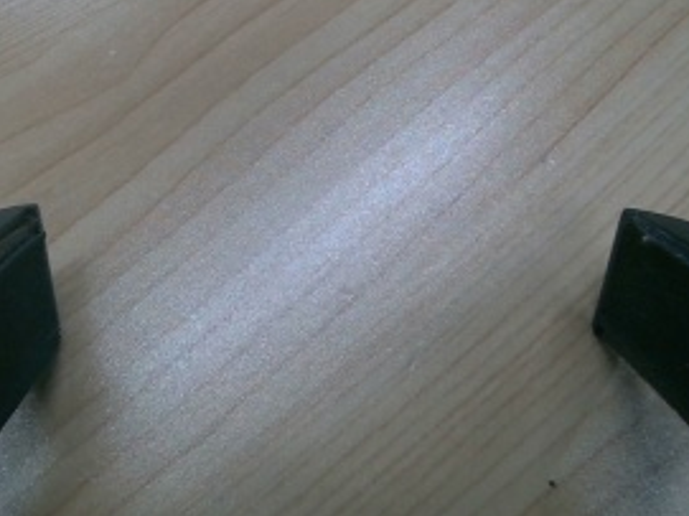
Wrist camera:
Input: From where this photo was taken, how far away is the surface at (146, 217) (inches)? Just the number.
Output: 4.0
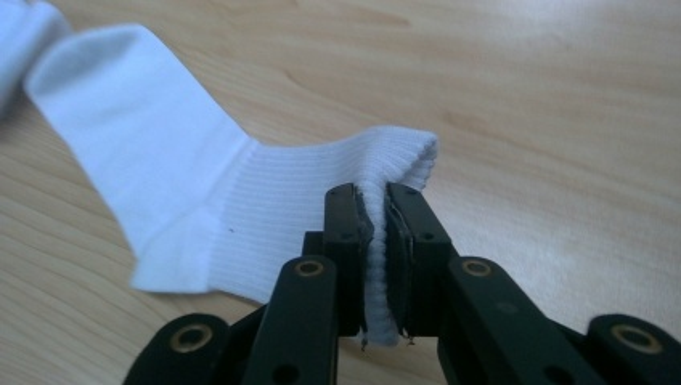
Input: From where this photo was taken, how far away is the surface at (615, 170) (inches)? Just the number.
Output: 6.2
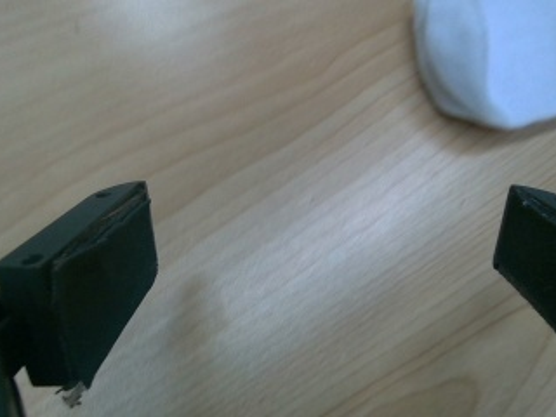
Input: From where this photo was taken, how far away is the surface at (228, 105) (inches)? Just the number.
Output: 6.2
